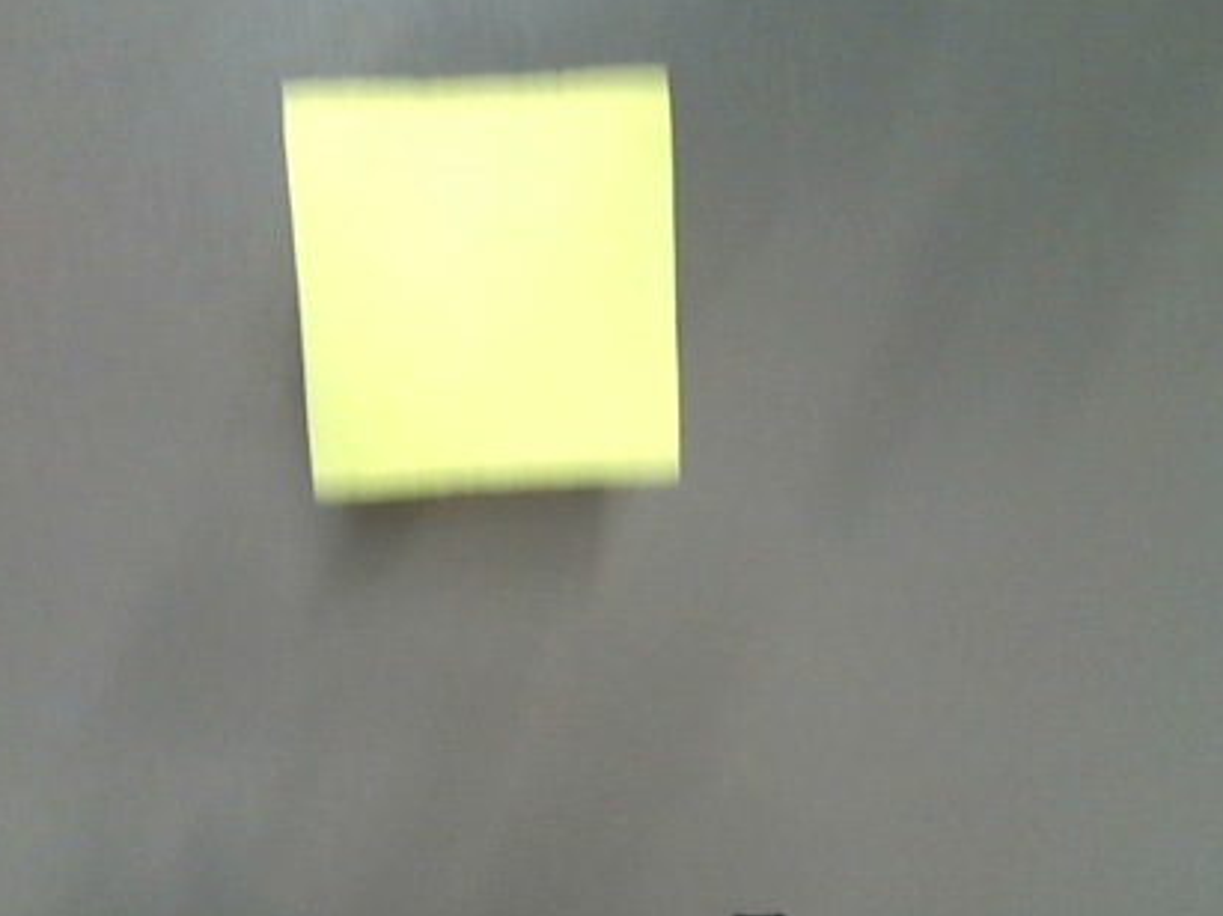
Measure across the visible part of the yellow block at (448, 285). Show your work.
True span ≈ 5.9 cm
Endpoints: (301, 291), (673, 277)
Span in the image = √((673 − 301)² + (291 − 277)²) = 372 px
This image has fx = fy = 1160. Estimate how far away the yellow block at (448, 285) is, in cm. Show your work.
Distance = focal length × true span / span in the image = 1160 × 5.9 / 372 = 18.4 cm
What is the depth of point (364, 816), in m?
0.257
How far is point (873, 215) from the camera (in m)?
0.244
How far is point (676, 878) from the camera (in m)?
0.265
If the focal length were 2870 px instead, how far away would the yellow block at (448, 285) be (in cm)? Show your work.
Distance = focal length × true span / span in the image = 2870 × 5.9 / 372 = 45.5 cm
